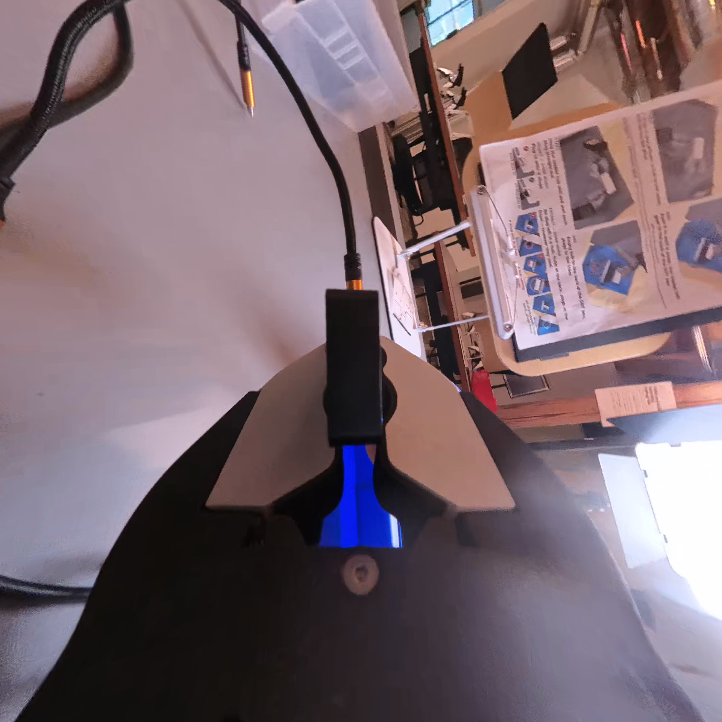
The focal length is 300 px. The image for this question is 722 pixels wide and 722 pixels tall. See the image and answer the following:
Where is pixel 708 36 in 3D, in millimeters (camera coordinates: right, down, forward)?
(2578, -2408, 2246)

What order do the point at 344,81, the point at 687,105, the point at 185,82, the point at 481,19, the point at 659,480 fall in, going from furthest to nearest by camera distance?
the point at 481,19, the point at 659,480, the point at 687,105, the point at 344,81, the point at 185,82

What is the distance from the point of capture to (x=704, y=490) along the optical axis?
1.493ft

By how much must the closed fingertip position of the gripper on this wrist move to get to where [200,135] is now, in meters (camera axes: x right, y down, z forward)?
(-0.098, -0.130, 0.042)

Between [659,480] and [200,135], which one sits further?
[659,480]

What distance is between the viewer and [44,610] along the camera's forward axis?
9.2cm

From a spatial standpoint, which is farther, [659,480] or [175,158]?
[659,480]

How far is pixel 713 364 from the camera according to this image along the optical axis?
321.2cm

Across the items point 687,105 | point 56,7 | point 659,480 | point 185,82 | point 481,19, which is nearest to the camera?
point 56,7

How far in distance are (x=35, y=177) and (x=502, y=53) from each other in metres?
6.023

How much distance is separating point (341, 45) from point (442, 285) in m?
1.467

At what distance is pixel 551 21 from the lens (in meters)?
3.789

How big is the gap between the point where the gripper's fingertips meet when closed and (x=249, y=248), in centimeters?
12.0

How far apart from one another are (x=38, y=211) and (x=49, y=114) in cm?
3.9

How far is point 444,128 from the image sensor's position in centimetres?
165.0

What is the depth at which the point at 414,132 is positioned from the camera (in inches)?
179.52

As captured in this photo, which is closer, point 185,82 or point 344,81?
point 185,82

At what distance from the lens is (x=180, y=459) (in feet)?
0.240

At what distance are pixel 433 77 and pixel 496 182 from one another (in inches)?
73.56

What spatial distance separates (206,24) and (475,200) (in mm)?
338

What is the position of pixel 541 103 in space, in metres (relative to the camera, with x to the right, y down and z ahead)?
(2.435, -3.482, 4.091)

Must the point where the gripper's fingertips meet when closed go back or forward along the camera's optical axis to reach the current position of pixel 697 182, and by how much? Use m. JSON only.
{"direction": "forward", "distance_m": 0.254}

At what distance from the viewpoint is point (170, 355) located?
0.143 m

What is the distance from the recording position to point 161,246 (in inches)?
5.87

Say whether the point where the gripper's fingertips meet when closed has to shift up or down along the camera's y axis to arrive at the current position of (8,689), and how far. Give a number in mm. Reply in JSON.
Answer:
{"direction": "down", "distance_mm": 99}

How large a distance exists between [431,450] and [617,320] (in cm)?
48.6

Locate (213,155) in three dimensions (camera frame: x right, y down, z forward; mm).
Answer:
(-94, -131, 193)
